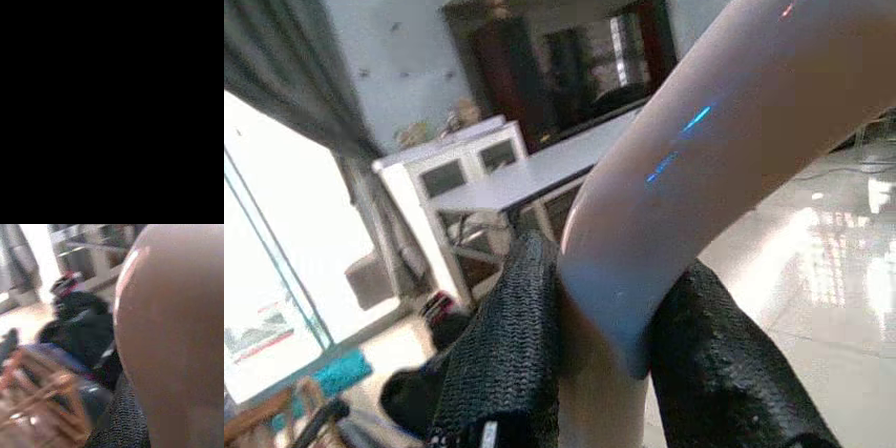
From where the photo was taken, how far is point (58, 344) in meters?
1.022

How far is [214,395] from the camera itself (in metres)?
0.058

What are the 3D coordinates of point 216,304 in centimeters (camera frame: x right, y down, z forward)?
(1.7, -0.5, 4.9)

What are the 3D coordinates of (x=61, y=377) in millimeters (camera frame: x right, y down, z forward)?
(-97, 82, 646)

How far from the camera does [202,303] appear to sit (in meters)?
0.050

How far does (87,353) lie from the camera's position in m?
0.983

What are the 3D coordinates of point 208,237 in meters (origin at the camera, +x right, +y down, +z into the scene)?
(0.015, -0.016, 0.049)

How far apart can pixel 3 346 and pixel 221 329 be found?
2.670ft

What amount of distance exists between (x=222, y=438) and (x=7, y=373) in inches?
28.59

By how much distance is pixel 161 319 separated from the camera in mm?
54

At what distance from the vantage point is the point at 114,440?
0.061m

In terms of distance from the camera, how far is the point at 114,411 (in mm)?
70

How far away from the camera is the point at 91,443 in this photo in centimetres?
6.6

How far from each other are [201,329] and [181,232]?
16 millimetres

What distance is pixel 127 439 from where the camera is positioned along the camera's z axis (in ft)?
0.197

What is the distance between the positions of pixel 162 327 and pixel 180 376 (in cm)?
1.1
